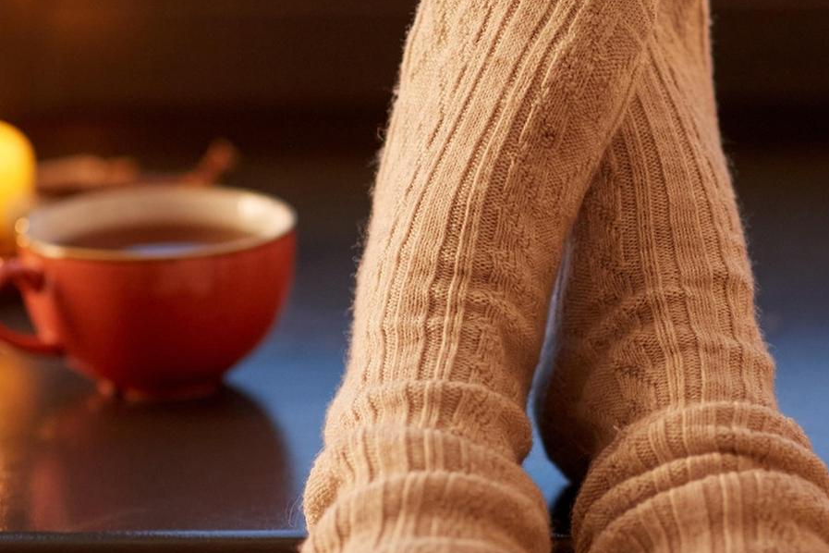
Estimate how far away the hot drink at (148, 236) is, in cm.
92.0
